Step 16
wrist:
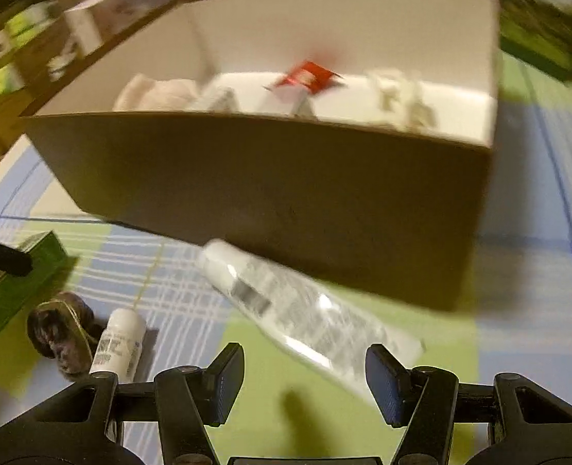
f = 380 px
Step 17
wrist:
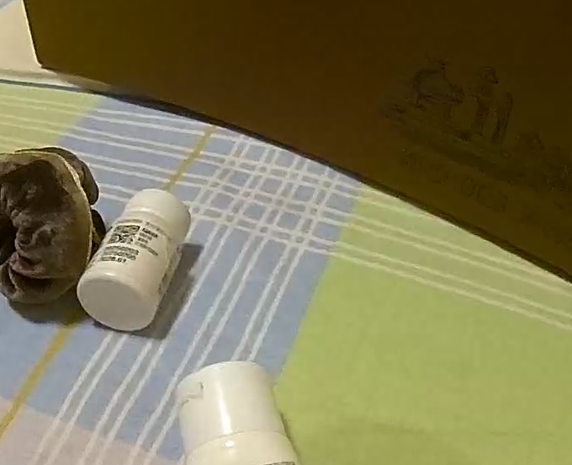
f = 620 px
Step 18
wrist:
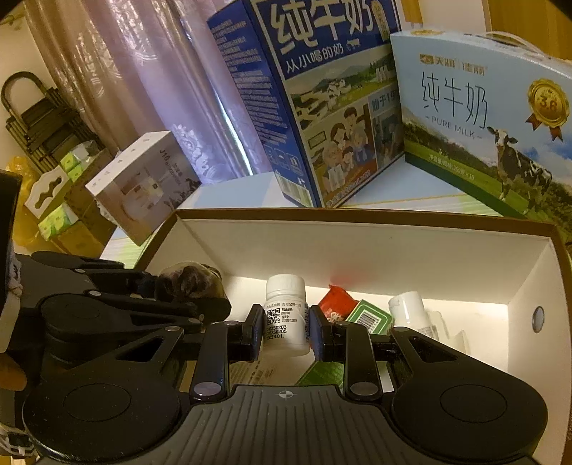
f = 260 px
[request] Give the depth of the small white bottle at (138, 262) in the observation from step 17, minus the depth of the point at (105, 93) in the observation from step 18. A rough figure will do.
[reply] -91 cm
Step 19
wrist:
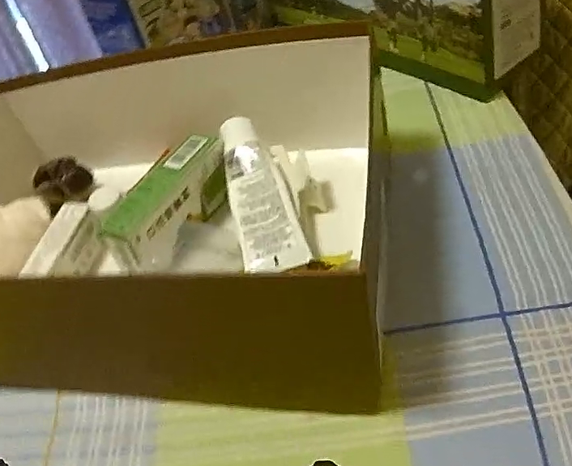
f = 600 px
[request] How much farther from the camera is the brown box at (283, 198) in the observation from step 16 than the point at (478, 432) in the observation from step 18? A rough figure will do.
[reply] 15 cm
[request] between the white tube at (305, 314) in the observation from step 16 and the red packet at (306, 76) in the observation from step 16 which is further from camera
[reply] The red packet
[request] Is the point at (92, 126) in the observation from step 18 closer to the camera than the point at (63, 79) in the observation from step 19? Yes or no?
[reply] No
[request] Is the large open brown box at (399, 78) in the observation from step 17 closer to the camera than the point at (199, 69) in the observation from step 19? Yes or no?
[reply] Yes
